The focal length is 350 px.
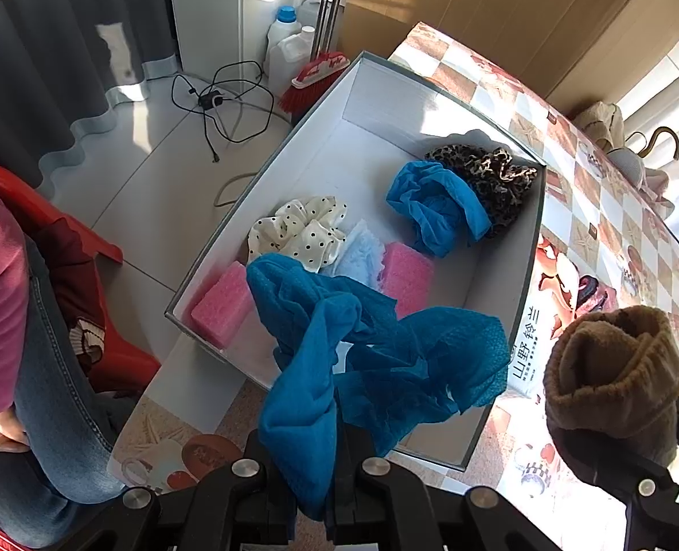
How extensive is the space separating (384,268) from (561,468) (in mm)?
306

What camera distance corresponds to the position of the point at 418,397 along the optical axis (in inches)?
5.10

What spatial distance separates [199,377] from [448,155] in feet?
0.998

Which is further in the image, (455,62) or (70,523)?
(455,62)

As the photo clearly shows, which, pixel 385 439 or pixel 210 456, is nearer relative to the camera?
pixel 385 439

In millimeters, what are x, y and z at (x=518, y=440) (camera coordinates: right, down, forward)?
(186, 160, 296)

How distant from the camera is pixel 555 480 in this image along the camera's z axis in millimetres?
290

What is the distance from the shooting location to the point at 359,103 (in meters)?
0.337

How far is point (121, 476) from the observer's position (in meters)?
0.206

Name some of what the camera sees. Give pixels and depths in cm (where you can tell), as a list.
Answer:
- crumpled blue mesh cloth (373, 365)
- pink sponge (222, 311): 20.6 cm
- leopard-print scrunchie (498, 182): 29.3 cm
- polka-dot scrunchie (300, 231): 26.3 cm
- white open cardboard box (534, 240): 25.3 cm

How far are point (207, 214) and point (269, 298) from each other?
0.862 metres

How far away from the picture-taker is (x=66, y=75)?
622 mm

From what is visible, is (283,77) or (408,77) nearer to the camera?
(408,77)

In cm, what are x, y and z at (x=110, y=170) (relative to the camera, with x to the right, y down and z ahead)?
(-66.8, -33.1, 85.8)

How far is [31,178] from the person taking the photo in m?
0.693

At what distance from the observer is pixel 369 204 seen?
333mm

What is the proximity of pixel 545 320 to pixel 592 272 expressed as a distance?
8.46 inches

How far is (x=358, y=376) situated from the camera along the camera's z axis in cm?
13.8
